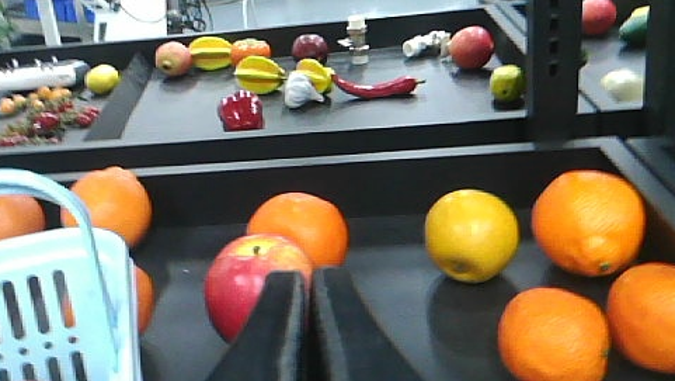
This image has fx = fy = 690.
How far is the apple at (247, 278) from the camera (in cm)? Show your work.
Physical size ≈ 9.0 cm
Edges: (206, 307), (297, 246)
Size in pixels = √((297 - 206)² + (307 - 246)²) = 110 px
Depth = focal length · physical size / size in pixels = 690 · 9.0 / 110 = 56.5 cm
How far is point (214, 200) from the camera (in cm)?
81.8
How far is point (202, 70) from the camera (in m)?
1.562
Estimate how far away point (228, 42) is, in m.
1.568
